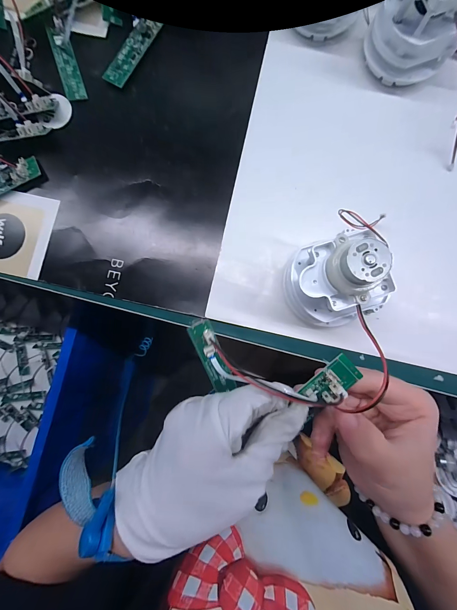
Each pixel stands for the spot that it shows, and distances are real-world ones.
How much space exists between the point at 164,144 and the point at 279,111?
109 mm

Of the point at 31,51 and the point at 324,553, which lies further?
the point at 31,51

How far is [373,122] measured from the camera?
0.767 ft

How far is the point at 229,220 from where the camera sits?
22.7 centimetres

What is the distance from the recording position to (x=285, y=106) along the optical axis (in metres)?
0.237

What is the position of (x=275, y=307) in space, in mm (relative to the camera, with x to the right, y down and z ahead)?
(40, 2, 223)

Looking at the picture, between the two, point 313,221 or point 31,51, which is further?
point 31,51

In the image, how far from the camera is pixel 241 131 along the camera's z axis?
0.762 ft

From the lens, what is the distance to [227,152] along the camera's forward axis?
0.231m

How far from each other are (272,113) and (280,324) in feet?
0.626

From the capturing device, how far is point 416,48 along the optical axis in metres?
0.199

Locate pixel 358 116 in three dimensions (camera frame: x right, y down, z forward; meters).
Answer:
(0.118, -0.170, 0.235)

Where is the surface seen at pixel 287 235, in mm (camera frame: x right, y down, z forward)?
(51, -60, 226)

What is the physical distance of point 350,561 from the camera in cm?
17.6

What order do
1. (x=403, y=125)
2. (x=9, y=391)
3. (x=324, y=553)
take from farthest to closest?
(x=9, y=391)
(x=403, y=125)
(x=324, y=553)

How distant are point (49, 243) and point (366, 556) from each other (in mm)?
352

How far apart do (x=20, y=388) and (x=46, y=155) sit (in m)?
0.533

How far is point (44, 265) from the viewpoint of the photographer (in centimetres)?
23.5

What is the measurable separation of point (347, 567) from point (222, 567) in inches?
3.30

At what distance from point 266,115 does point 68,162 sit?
189 millimetres

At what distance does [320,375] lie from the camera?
15.6 cm

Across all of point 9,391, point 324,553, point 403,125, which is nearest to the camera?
point 324,553
